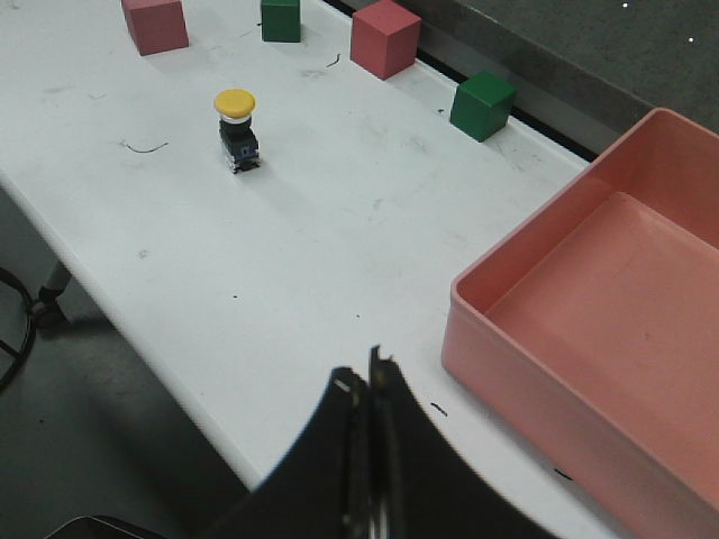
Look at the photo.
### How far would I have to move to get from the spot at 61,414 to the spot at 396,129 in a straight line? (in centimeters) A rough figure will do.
97

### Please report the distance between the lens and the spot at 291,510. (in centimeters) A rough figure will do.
7

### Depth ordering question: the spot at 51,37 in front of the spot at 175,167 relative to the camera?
No

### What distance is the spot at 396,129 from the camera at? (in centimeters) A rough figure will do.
63

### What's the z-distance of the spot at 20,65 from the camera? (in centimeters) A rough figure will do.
65

